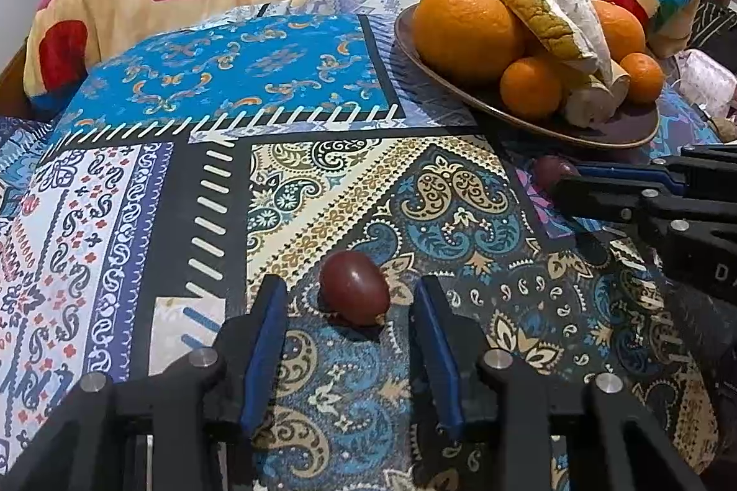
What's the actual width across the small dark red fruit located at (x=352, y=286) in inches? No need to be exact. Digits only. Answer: 1
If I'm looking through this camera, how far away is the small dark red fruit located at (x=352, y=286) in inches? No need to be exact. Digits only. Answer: 5
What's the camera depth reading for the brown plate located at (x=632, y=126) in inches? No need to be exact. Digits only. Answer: 8
